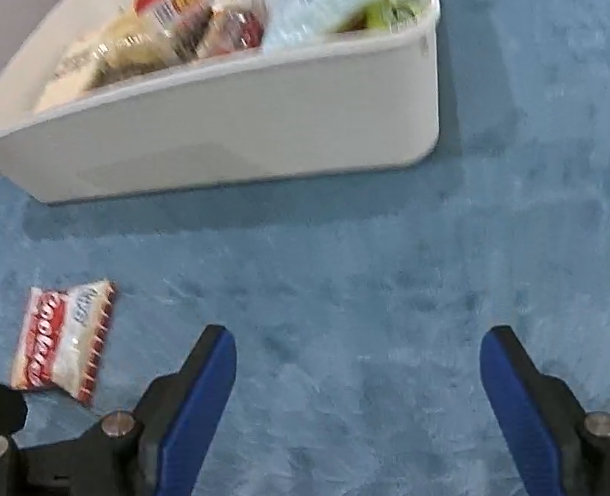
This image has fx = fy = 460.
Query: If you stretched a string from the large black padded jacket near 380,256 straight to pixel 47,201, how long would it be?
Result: No large black padded jacket in view, so I can't say.
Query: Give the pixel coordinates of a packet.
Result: 66,345
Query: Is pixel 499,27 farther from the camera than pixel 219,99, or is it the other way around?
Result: pixel 499,27
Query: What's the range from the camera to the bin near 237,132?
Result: roughly 21 cm
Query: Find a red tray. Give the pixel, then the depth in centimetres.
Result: I don't see any red tray in this image.
